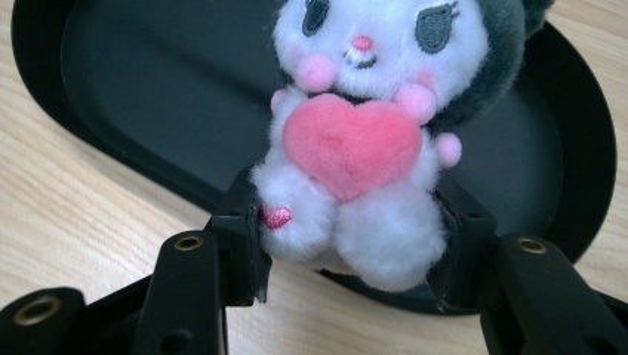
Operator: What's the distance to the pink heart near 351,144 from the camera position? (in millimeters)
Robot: 66 mm.
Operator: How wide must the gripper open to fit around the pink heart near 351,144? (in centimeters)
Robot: 2.6 cm.
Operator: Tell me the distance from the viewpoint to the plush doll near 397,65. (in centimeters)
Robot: 6.8 cm.
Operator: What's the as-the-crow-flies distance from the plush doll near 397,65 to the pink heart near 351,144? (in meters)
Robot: 0.020 m.
